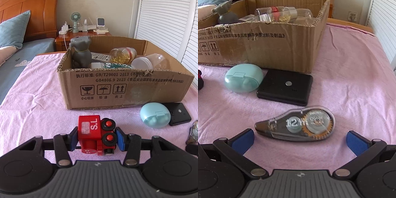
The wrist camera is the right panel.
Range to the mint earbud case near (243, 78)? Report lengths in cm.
It's 18.0 cm away.
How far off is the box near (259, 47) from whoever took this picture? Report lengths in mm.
Roughly 182 mm from the viewpoint.
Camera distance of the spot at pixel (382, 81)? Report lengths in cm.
That's 19.7 cm.
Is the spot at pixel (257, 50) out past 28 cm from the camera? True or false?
false
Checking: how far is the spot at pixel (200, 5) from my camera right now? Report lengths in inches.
27.9 in, roughly.
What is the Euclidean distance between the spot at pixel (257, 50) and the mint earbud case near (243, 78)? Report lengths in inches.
Roughly 1.7 in.
